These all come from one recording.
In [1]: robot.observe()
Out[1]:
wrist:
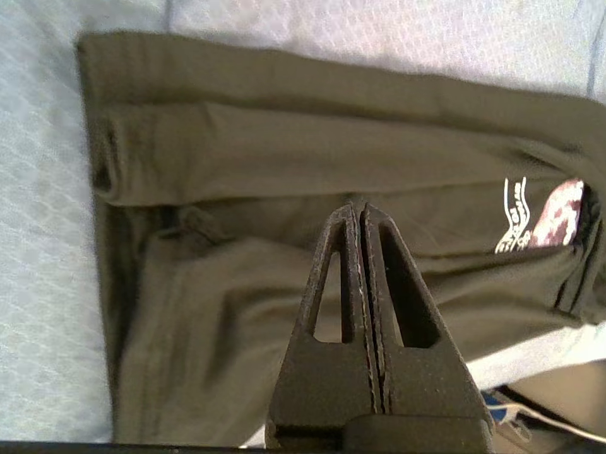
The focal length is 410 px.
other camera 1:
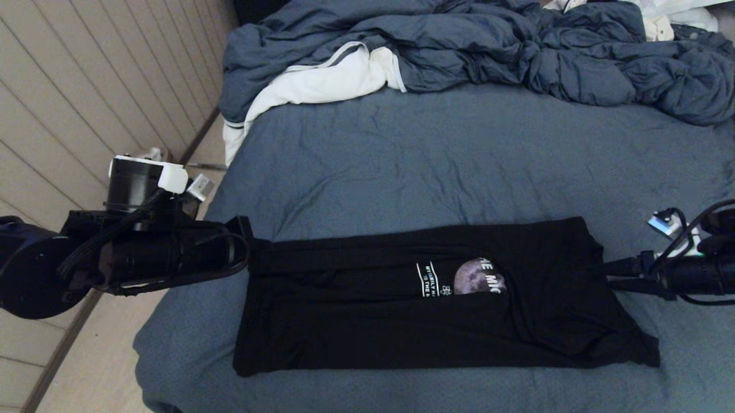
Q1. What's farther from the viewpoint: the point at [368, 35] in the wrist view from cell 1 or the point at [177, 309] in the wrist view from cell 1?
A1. The point at [368, 35] in the wrist view from cell 1

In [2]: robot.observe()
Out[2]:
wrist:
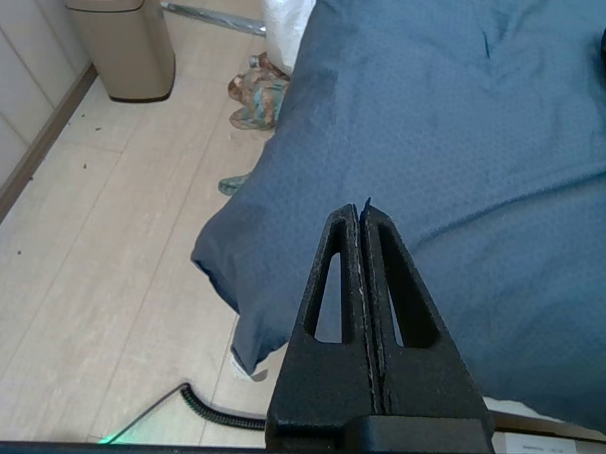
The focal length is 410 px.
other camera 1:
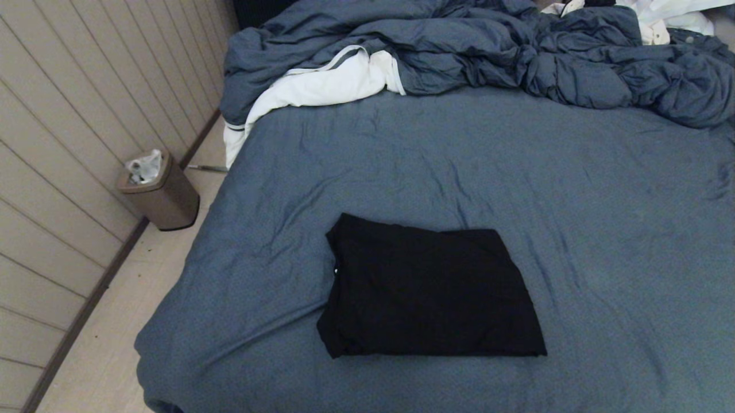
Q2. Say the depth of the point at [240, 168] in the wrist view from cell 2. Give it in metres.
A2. 1.127 meters

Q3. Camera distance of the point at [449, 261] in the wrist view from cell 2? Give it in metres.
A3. 0.316 meters

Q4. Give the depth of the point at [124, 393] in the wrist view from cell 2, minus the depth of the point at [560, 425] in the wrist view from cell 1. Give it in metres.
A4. -0.311 meters

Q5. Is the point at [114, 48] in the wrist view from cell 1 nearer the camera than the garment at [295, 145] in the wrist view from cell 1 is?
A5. Yes

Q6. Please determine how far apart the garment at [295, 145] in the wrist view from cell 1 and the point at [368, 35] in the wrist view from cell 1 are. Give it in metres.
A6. 0.081 meters

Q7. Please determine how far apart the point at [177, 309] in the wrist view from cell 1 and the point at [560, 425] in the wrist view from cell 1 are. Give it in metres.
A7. 1.354 meters

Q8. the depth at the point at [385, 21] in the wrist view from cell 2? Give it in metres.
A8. 0.417 meters

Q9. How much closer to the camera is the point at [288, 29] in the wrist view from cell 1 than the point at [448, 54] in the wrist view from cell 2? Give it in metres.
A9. 0.208 meters

